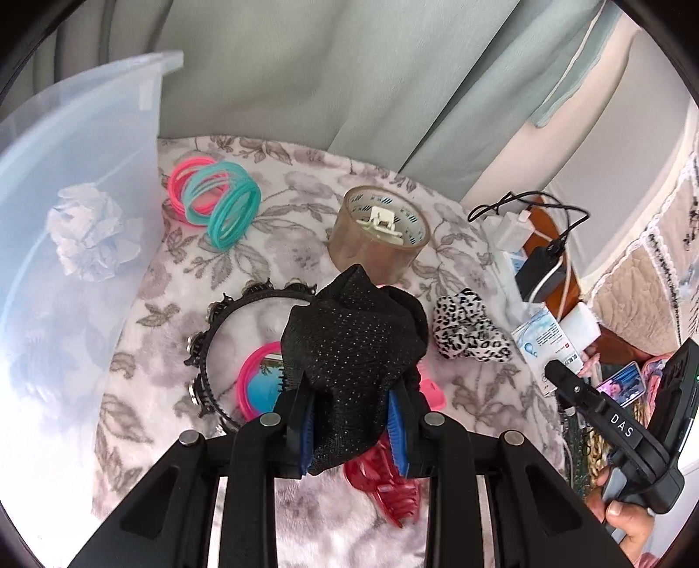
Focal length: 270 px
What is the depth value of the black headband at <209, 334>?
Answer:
16.8 centimetres.
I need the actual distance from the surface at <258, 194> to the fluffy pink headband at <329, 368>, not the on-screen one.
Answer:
Fluffy pink headband not visible.
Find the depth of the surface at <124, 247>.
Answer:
14.0 centimetres.
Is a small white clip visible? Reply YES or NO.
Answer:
YES.
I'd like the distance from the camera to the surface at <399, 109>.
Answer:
26.0 centimetres.
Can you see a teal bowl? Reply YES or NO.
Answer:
NO.
